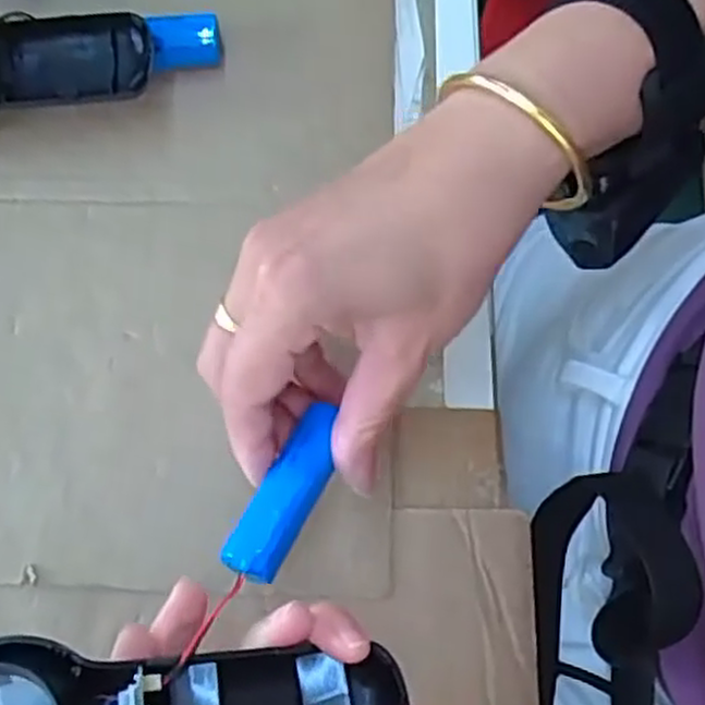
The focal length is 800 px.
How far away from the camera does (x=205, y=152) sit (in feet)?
1.242

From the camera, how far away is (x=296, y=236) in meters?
0.261

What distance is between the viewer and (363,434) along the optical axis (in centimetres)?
29.4

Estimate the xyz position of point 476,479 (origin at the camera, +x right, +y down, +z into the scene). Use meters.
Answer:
(0.053, 0.055, 0.348)

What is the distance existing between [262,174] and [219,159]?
21 mm

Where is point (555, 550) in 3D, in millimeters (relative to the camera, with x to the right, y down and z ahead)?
(90, 89, 363)

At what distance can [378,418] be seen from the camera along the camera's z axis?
292 millimetres

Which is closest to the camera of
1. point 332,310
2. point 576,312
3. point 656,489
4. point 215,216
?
point 332,310

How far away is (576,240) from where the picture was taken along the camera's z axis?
0.332 meters

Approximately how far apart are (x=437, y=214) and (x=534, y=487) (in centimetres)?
23.2

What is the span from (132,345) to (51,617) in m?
0.121

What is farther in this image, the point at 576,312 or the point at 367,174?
the point at 576,312

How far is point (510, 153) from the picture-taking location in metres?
0.260

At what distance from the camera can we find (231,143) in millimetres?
381

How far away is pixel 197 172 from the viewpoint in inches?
14.82

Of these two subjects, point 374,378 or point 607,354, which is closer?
point 374,378

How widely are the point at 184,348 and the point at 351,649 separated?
159 millimetres

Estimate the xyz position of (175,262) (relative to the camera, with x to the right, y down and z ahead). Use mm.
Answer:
(-81, -41, 363)

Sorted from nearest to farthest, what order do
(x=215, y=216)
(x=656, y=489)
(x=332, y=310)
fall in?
(x=332, y=310), (x=656, y=489), (x=215, y=216)

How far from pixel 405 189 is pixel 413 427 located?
125mm

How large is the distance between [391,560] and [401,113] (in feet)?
0.695

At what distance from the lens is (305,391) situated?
0.330 metres

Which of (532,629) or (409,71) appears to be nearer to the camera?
(532,629)
